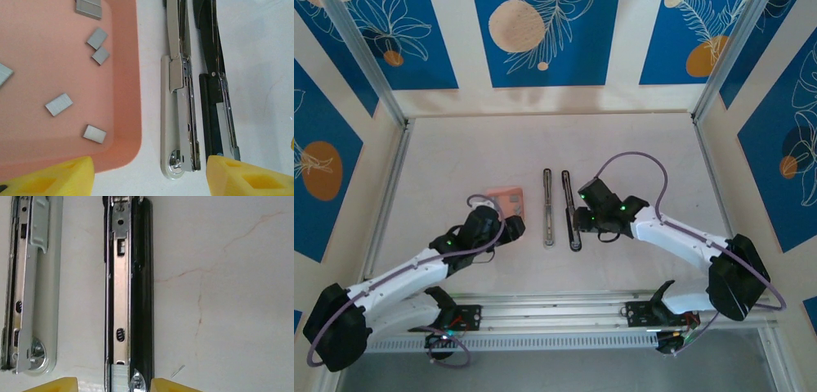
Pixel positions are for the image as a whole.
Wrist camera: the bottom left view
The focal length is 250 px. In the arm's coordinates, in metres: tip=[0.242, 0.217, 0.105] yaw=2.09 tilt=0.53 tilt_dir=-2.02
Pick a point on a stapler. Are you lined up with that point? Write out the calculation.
Stapler: pixel (128, 274)
Where the gripper would land: (152, 344)
Error right in the picture ≈ -0.012 m
Error up in the picture ≈ 0.047 m
Picture right, in the arm's axes = (cos(yaw), sin(yaw)) = (cos(2.09), sin(2.09)) = (-0.496, 0.868)
Picture up, in the arm's axes = (-sin(yaw), cos(yaw)) = (-0.868, -0.496)
Move = error right * picture right + error up * picture up = -0.012 * (-0.496, 0.868) + 0.047 * (-0.868, -0.496) = (-0.035, -0.034) m
New position = tip + move = (0.242, 0.217) + (-0.035, -0.034) = (0.207, 0.183) m
Distance to move = sqrt((-0.035)^2 + (-0.034)^2) = 0.049 m
Lined up (within 0.02 m)? 0.049 >= 0.02, so no
